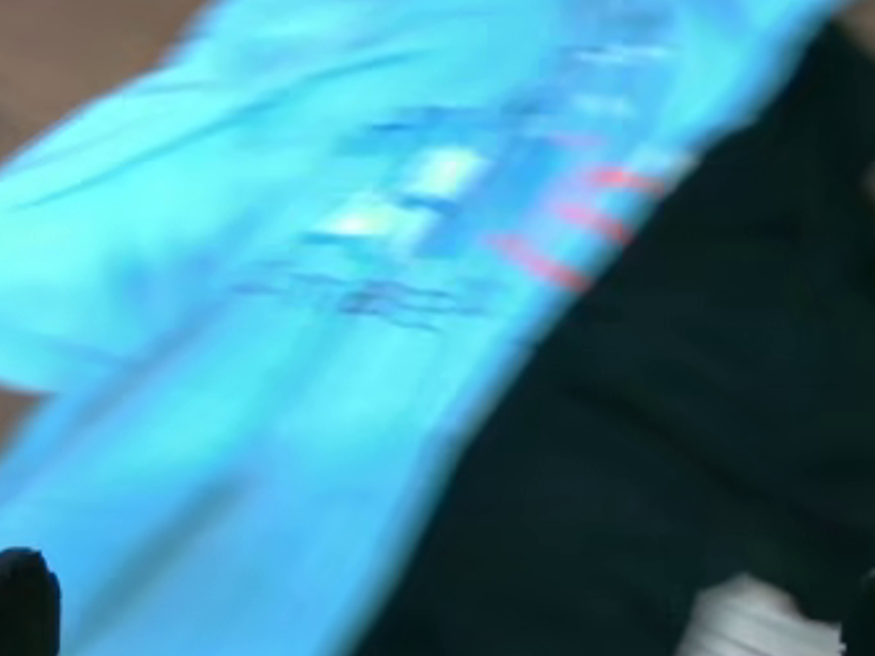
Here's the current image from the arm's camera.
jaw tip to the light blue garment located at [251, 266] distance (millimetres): 231
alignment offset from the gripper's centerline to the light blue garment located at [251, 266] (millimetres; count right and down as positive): (-75, 53)
